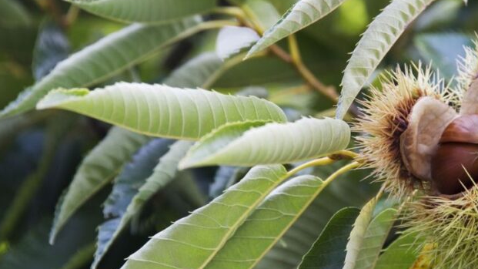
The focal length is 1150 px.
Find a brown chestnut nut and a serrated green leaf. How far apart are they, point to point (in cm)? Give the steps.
Brown chestnut nut: pixel (470, 152), depth ≈ 37.3 cm
Serrated green leaf: pixel (163, 109), depth ≈ 34.5 cm
Difference across the image ≈ 9.6 cm
Depth difference = 37.3 − 34.5 = 2.8 cm
Straight-line distance = √(difference across the image² + depth difference²) = √(9.6² + 2.8²) = 10.0 cm
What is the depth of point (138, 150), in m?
0.459
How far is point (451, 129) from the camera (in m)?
0.381
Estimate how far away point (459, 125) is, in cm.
38.2
